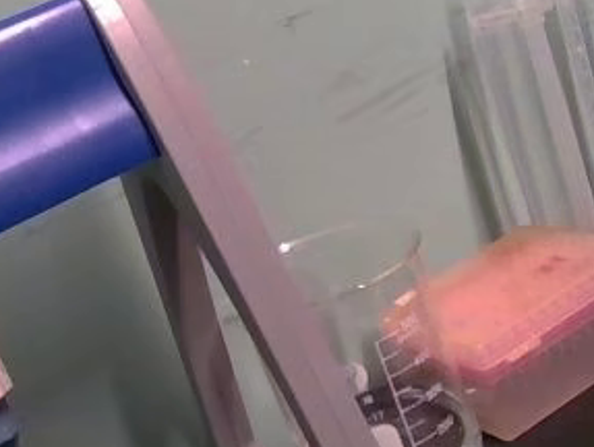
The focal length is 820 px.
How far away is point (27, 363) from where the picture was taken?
0.393m

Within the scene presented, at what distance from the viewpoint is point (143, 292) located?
42.6 centimetres

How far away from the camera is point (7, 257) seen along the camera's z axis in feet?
1.234

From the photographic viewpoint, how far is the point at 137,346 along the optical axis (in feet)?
1.396

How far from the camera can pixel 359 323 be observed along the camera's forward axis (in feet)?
1.237
